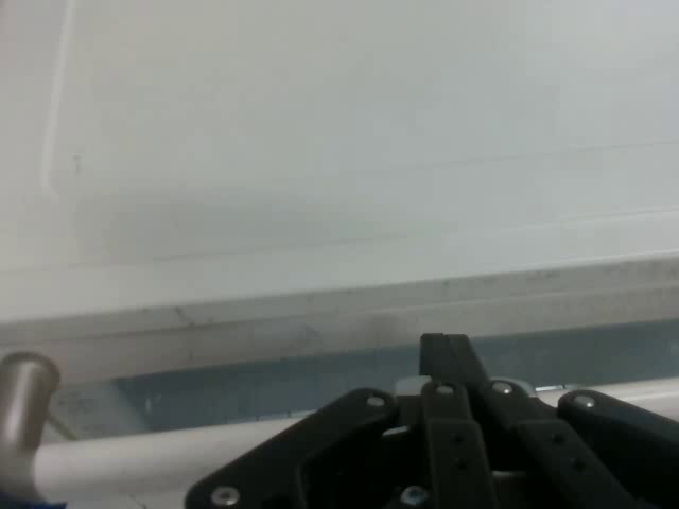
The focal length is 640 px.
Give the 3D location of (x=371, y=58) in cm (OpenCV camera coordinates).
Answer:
(1.4, -8.8, 29.0)

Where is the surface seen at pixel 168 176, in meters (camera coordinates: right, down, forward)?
(-0.068, -0.031, 0.256)

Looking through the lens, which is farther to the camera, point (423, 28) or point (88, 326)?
point (423, 28)

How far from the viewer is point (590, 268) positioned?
232 millimetres

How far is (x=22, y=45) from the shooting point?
0.986 feet

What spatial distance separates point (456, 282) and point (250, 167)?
9.4 centimetres

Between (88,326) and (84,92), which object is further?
(84,92)

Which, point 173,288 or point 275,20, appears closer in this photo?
point 173,288

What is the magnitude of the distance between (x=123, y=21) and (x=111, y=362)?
0.165m

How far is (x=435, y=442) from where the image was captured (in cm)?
10.9

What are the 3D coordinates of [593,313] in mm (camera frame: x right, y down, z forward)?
(100, 24, 255)

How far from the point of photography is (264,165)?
25.8 centimetres

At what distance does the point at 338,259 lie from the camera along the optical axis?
0.760ft

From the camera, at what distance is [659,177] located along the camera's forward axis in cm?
25.0

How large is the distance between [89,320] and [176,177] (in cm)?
6.6

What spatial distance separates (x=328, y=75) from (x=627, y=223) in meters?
0.138

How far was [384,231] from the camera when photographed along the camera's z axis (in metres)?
0.238

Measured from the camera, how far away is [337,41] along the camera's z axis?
0.297 metres

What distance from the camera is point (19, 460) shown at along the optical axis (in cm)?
21.0

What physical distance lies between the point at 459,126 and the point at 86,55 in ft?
0.565

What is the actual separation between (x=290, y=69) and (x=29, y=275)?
139 millimetres
